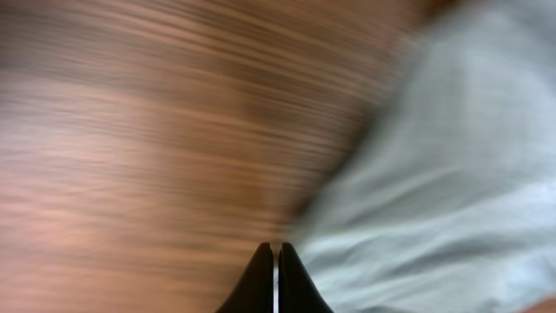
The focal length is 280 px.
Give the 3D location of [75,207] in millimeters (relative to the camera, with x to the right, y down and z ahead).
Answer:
(-61, 15, 84)

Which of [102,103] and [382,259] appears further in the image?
[382,259]

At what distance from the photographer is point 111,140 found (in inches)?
2.97

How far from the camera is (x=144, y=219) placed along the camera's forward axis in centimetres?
9.1

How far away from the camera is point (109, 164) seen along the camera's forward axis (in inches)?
3.11

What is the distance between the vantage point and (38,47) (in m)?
0.062

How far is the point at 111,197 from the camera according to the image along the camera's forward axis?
0.084 meters

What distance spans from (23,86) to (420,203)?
12.9cm

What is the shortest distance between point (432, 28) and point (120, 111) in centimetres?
8.6

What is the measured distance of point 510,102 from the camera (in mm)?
94

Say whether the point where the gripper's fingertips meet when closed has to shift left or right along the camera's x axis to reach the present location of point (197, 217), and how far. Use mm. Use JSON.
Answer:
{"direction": "left", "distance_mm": 26}

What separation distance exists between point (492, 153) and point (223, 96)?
10.0cm

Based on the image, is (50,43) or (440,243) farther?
(440,243)

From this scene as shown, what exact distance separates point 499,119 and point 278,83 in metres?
0.080

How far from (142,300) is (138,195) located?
0.175 feet

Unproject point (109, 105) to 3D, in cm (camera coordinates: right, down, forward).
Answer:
(-4.3, -1.3, 7.1)

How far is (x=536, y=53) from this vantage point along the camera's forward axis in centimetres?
8.6

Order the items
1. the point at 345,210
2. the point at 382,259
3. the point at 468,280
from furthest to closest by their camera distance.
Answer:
the point at 468,280, the point at 382,259, the point at 345,210

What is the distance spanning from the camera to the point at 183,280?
0.110m

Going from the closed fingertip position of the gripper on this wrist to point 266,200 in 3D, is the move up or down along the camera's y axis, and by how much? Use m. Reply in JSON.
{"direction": "up", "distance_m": 0.019}

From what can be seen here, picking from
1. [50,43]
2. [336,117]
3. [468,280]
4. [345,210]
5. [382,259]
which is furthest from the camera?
[468,280]

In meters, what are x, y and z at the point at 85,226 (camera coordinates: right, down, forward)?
(-0.061, 0.022, 0.088)

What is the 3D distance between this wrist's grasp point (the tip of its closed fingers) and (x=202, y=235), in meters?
0.027

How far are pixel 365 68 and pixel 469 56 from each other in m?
0.033

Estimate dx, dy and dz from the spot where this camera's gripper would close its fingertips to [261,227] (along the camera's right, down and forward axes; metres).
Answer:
(-0.005, -0.008, 0.007)

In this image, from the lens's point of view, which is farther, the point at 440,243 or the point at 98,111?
the point at 440,243

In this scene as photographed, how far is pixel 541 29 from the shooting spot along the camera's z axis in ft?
0.269
